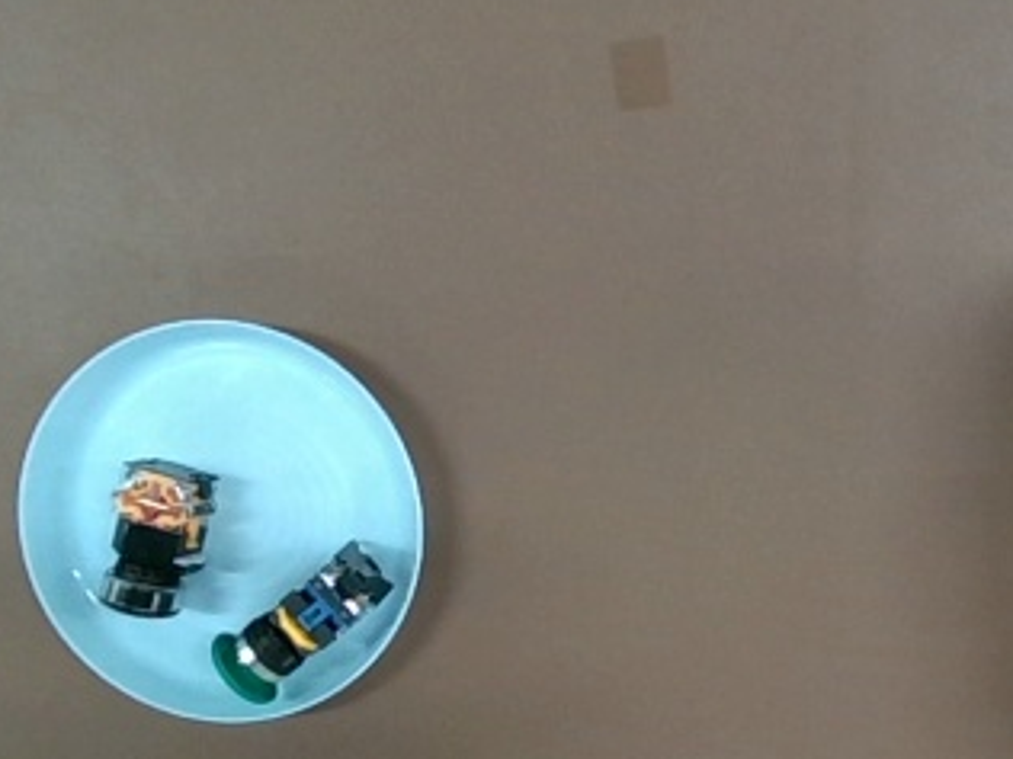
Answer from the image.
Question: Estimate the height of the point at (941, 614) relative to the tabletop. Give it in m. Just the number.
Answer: 0.000

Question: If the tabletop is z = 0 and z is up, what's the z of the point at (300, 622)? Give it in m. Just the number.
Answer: 0.036

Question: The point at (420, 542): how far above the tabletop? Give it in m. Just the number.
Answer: 0.021

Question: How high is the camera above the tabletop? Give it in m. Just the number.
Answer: 0.561

